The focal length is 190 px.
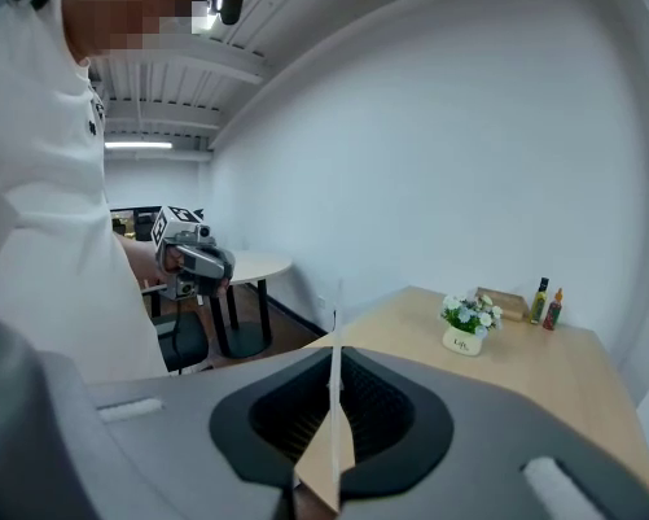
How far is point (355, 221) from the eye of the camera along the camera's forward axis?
1359mm

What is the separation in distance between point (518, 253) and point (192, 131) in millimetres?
6256

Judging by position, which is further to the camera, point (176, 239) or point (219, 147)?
point (219, 147)

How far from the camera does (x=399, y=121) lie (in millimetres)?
965

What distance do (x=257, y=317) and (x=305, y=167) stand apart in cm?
176.9

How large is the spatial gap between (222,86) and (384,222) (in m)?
3.554

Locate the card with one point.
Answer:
[333, 405]

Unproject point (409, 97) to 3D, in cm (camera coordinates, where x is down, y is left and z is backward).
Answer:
(-95.5, -49.4, -87.8)

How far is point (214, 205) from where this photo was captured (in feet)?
13.309

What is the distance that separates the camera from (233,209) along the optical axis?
3139 mm

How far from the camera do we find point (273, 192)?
2132mm

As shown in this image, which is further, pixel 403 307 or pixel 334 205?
pixel 334 205

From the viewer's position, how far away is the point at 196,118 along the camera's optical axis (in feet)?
9.740

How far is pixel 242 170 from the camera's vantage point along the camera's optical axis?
2727 mm

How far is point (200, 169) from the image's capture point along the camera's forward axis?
4.539m

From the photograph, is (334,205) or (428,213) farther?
(334,205)

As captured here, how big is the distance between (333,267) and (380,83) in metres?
1.415

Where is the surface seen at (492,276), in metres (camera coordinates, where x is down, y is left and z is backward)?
(0.088, -0.799, -0.746)
